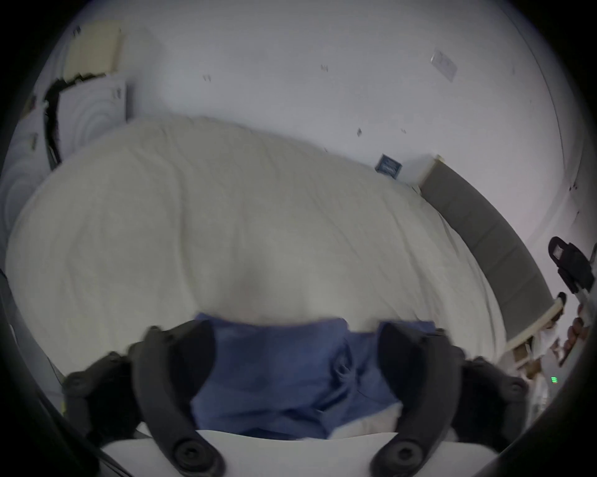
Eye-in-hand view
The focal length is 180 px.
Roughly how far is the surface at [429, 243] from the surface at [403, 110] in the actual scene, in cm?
87.3 cm
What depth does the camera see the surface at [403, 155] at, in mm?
1005 mm
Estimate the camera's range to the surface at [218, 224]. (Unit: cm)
31.1 cm
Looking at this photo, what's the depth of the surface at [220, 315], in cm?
21.3 cm
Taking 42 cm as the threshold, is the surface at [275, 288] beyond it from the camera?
Nope
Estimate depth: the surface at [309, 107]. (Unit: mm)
830 mm
